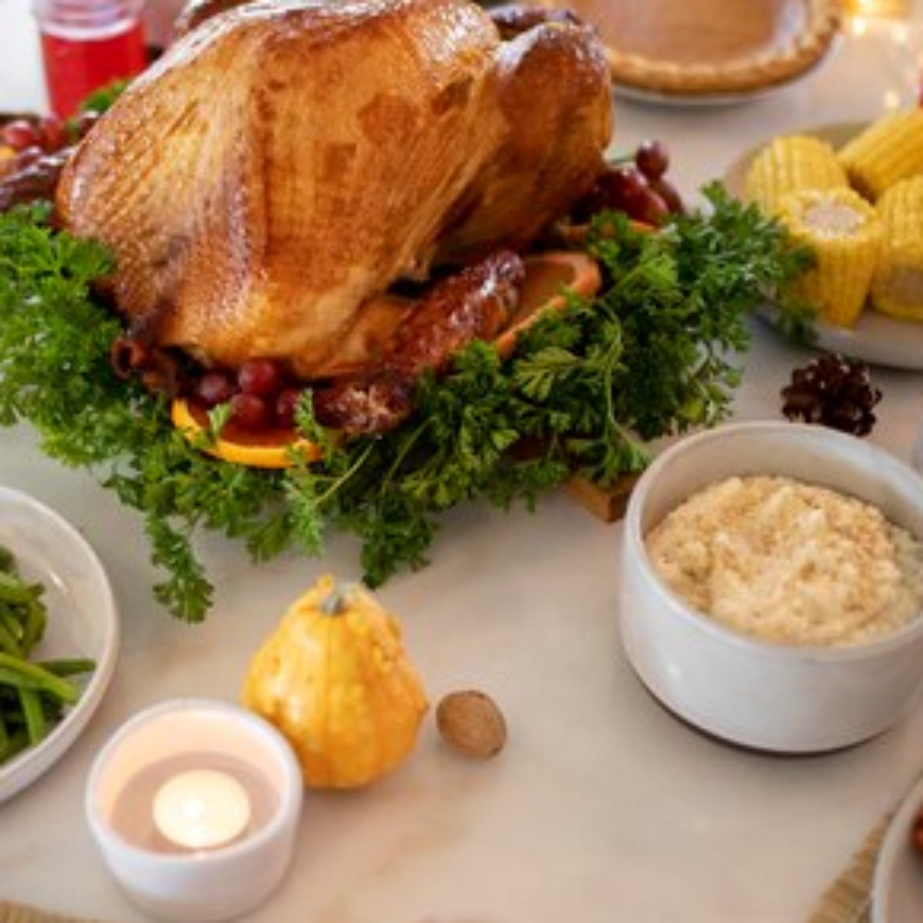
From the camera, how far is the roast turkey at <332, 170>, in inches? approx. 51.7 inches
